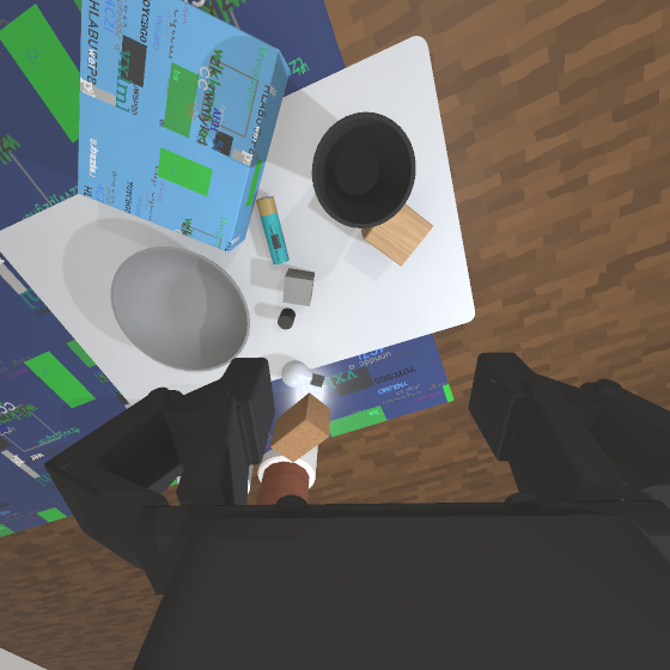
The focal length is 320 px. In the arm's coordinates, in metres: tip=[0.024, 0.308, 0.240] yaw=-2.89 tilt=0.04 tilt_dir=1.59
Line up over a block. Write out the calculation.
Block: at (399, 235)
Spot straight below the gripper: (350, 228)
Gap right in the image ≈ 0.044 m
Gap up in the image ≈ 0.001 m
Image right, in the arm's axes = (cos(yaw), sin(yaw)) = (cos(-2.89), sin(-2.89)) = (-0.969, -0.249)
Image up, in the arm's axes = (-sin(yaw), cos(yaw)) = (0.249, -0.969)
Move = gap right × image right + gap up × image up = 0.044 × (-0.969, -0.249) + 0.001 × (0.249, -0.969) = (-0.042, -0.012) m
Goal = tip + move = (0.024, 0.308) + (-0.042, -0.012) = (-0.018, 0.296) m
Length of the move = √((-0.042)² + (-0.012)²) = 0.044 m
Lined up before the move (within 0.02 m)? 0.044 ≥ 0.02, so no
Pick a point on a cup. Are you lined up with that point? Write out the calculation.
Cup: at (364, 170)
Spot straight below the gripper: (350, 228)
Gap right in the image ≈ 0.014 m
Gap up in the image ≈ 0.054 m
Image right, in the arm's axes = (cos(yaw), sin(yaw)) = (cos(-2.89), sin(-2.89)) = (-0.969, -0.249)
Image up, in the arm's axes = (-sin(yaw), cos(yaw)) = (0.249, -0.969)
Move = gap right × image right + gap up × image up = 0.014 × (-0.969, -0.249) + 0.054 × (0.249, -0.969) = (0.000, -0.056) m
Goal = tip + move = (0.024, 0.308) + (0.000, -0.056) = (0.024, 0.252) m
Length of the move = √(0.000² + (-0.056)²) = 0.056 m
Lined up (within 0.02 m)? 0.056 ≥ 0.02, so no
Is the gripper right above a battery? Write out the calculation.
Battery: at (273, 230)
Spot straight below the gripper: (350, 228)
Gap right in the image ≈ -0.079 m
Gap up in the image ≈ 0.003 m
Image right, in the arm's axes = (cos(yaw), sin(yaw)) = (cos(-2.89), sin(-2.89)) = (-0.969, -0.249)
Image up, in the arm's axes = (-sin(yaw), cos(yaw)) = (0.249, -0.969)
Move = gap right × image right + gap up × image up = -0.079 × (-0.969, -0.249) + 0.003 × (0.249, -0.969) = (0.077, 0.017) m
Goal = tip + move = (0.024, 0.308) + (0.077, 0.017) = (0.101, 0.325) m
Length of the move = √(0.077² + 0.017²) = 0.079 m
Lined up (within 0.02 m)? 0.079 ≥ 0.02, so no
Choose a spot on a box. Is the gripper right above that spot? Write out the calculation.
Box: at (175, 115)
Spot straight below the gripper: (350, 228)
Gap right in the image ≈ -0.135 m
Gap up in the image ≈ 0.097 m
Image right, in the arm's axes = (cos(yaw), sin(yaw)) = (cos(-2.89), sin(-2.89)) = (-0.969, -0.249)
Image up, in the arm's axes = (-sin(yaw), cos(yaw)) = (0.249, -0.969)
Move = gap right × image right + gap up × image up = -0.135 × (-0.969, -0.249) + 0.097 × (0.249, -0.969) = (0.155, -0.060) m
Goal = tip + move = (0.024, 0.308) + (0.155, -0.060) = (0.179, 0.248) m
Length of the move = √(0.155² + (-0.060)²) = 0.166 m
Lined up (within 0.02 m)? 0.166 ≥ 0.02, so no
